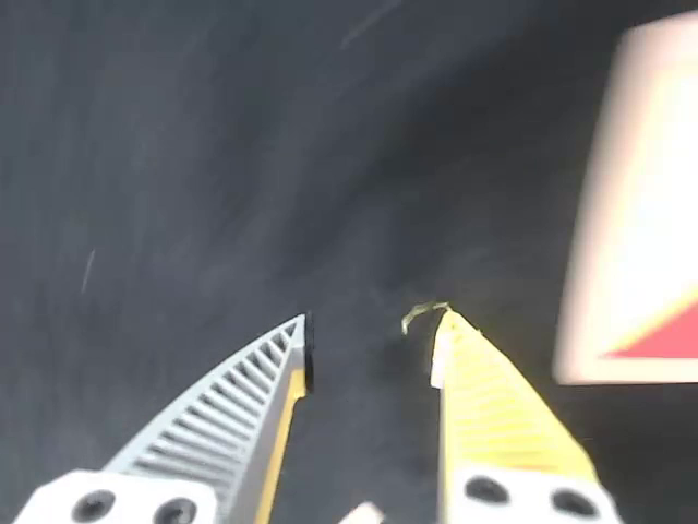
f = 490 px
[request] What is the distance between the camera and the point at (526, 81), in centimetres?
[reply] around 15.6 centimetres
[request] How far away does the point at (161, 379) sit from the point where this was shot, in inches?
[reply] around 7.9 inches
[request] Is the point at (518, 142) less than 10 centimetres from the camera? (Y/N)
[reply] N
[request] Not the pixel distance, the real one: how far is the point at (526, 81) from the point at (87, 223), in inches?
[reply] around 6.2 inches
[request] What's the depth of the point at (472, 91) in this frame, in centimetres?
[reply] around 15.8 centimetres
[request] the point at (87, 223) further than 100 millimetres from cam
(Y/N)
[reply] Y
